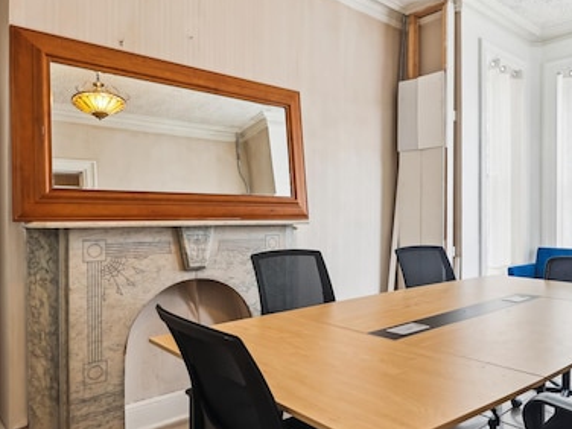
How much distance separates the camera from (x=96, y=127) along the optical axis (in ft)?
8.61

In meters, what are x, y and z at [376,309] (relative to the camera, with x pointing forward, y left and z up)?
(2.18, -0.45, -0.46)

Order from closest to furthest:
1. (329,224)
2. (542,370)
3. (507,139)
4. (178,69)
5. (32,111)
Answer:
(542,370)
(32,111)
(178,69)
(329,224)
(507,139)

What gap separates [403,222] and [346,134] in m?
1.01

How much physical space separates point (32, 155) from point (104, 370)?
3.74 ft

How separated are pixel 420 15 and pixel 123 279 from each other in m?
3.58

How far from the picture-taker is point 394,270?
425 cm

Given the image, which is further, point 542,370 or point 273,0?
point 273,0

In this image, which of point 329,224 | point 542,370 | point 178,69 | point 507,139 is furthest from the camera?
point 507,139

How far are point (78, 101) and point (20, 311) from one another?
111cm

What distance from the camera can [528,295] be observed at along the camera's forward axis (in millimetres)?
2415

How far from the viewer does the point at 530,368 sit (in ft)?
4.18

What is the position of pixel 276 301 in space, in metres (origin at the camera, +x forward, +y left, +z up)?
(2.33, 0.04, -0.44)

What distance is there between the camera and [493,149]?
4606 mm

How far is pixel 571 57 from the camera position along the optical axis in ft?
15.7

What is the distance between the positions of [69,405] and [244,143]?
70.1 inches

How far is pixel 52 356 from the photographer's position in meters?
2.48

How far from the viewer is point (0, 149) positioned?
2.59 metres

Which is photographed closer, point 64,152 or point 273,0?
point 64,152

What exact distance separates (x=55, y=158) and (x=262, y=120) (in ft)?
4.32

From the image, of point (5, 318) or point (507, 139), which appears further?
point (507, 139)

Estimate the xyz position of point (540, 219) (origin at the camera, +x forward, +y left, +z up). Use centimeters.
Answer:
(503, -299, -6)

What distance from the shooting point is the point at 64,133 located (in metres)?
2.52
